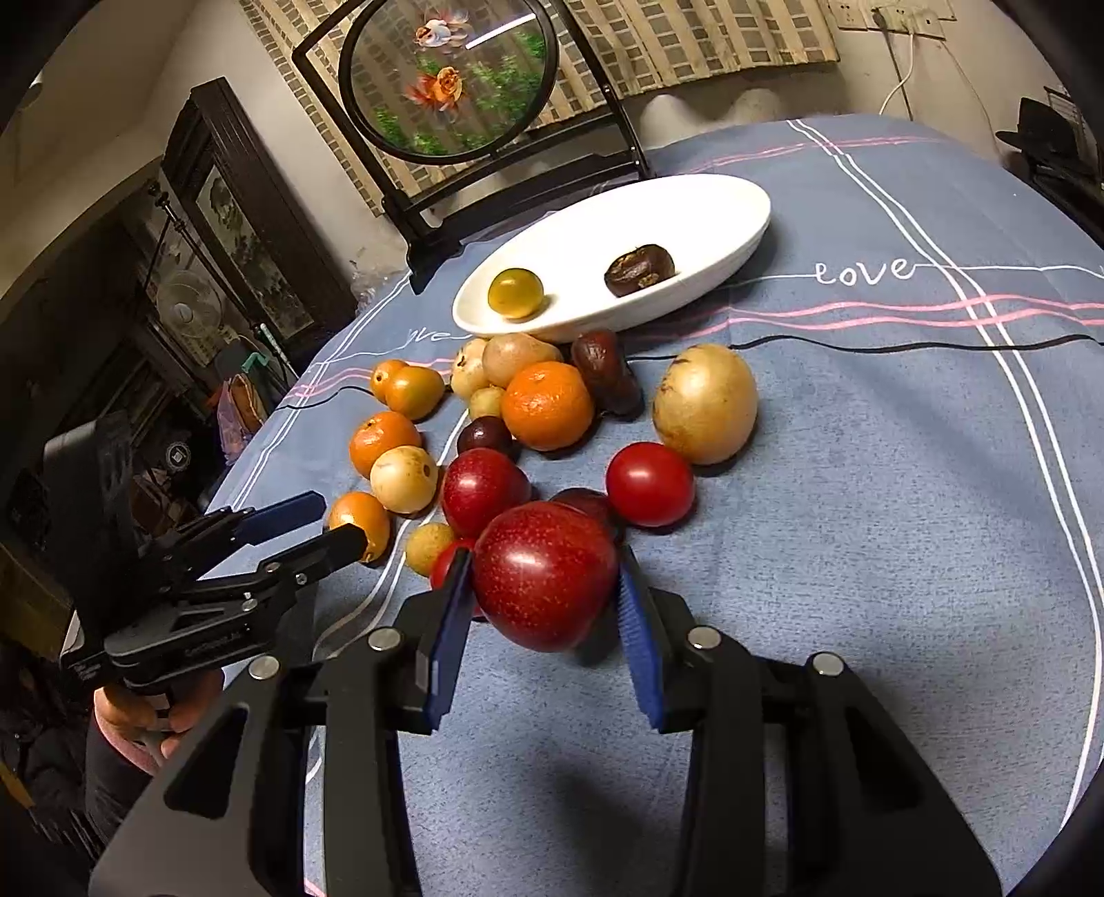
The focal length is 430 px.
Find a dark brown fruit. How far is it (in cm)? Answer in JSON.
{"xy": [595, 353], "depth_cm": 18.4}
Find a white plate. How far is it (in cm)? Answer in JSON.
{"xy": [707, 219], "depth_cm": 28.5}
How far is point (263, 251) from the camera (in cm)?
128.4
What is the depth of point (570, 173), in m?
0.457
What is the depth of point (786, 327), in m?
0.181
